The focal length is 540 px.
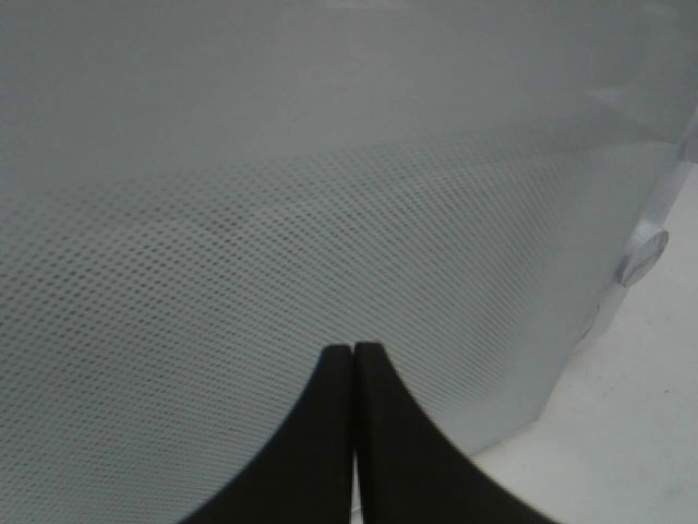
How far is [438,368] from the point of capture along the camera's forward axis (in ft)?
0.800

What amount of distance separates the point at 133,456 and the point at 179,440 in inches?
0.56

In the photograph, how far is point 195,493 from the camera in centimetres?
19.6

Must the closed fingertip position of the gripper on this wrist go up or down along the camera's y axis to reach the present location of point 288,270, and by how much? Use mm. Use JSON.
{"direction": "up", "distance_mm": 22}

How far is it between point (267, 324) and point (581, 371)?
0.882 ft

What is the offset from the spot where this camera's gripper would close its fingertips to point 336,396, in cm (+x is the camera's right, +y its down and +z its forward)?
(-0.2, -0.4, -2.8)

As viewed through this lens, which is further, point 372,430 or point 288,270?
point 288,270

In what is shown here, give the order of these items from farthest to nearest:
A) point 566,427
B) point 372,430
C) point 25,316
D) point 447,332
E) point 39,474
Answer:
point 566,427
point 447,332
point 39,474
point 25,316
point 372,430

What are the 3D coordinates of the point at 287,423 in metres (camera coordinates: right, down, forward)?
(-0.009, 0.029, 0.086)

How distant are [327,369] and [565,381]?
29.8 cm

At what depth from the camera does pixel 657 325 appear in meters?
0.407

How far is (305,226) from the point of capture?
165 millimetres

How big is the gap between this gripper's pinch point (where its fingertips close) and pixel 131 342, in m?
0.067

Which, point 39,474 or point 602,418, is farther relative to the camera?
point 602,418

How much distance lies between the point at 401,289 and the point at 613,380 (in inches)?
9.18

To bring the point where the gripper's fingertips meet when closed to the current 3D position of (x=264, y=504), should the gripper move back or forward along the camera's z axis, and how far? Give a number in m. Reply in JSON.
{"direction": "back", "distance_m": 0.056}

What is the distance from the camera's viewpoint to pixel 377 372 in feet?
0.332

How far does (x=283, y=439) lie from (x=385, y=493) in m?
0.021

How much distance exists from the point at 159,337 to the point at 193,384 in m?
0.023

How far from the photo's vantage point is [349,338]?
0.652ft

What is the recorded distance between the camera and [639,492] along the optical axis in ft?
0.967

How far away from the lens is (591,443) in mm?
318

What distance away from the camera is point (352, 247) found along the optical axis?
0.179 m

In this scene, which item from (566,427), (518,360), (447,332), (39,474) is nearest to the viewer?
(39,474)

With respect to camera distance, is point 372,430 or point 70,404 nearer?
point 372,430

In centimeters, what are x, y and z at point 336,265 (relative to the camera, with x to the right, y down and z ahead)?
(-0.3, 0.9, 17.9)

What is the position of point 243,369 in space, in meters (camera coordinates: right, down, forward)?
(-0.034, 0.043, 0.178)
